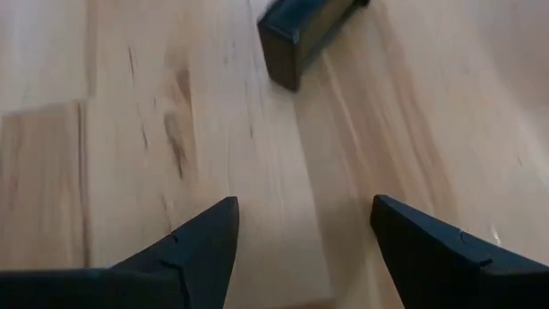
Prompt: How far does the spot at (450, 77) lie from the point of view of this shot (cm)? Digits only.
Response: 11.9

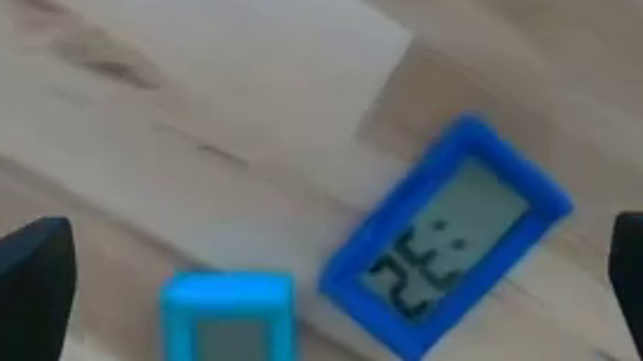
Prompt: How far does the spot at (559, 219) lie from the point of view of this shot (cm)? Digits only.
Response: 19.9

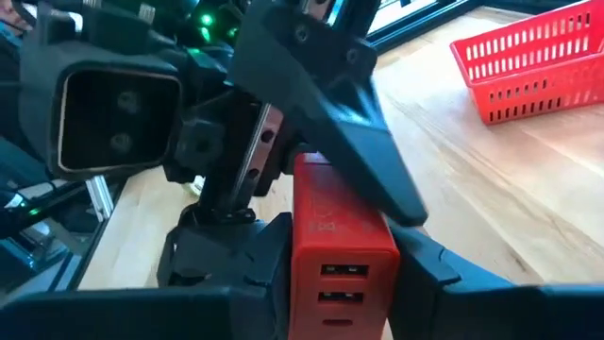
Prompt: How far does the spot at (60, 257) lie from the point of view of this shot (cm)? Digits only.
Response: 217.4

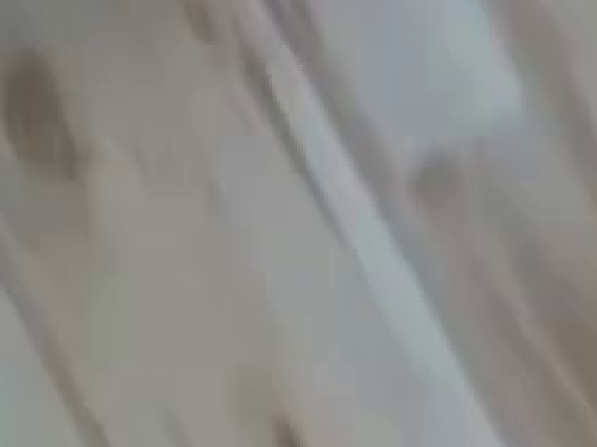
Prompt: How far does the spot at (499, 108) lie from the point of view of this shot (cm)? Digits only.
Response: 21.4

